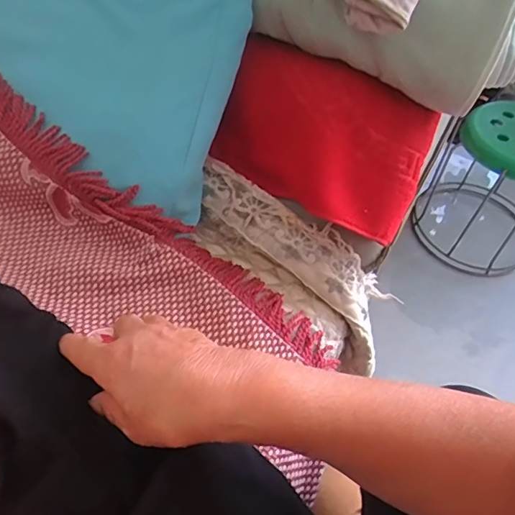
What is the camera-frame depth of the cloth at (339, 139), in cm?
45.0
